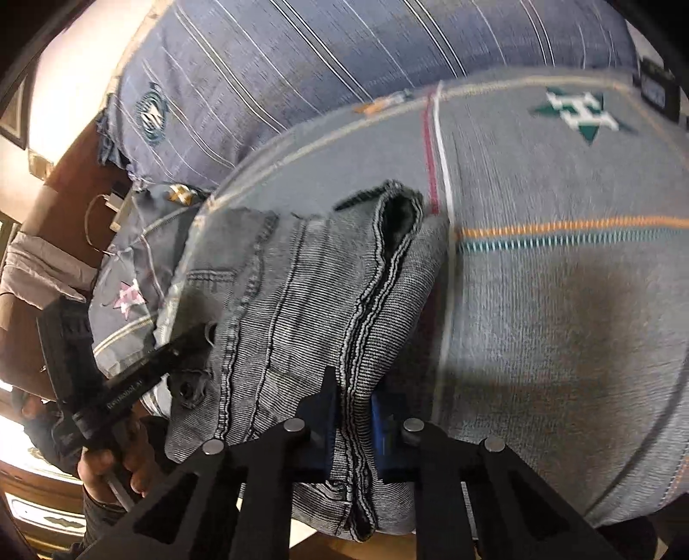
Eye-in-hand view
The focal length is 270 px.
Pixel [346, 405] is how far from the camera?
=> I'd say 101 mm.
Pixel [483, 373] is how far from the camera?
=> I'd say 104 mm.
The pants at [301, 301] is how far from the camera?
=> I'd say 139 mm.
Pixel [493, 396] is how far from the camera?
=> I'd say 98 mm.
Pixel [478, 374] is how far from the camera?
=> I'd say 105 mm.
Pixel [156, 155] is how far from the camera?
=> I'd say 477 mm.
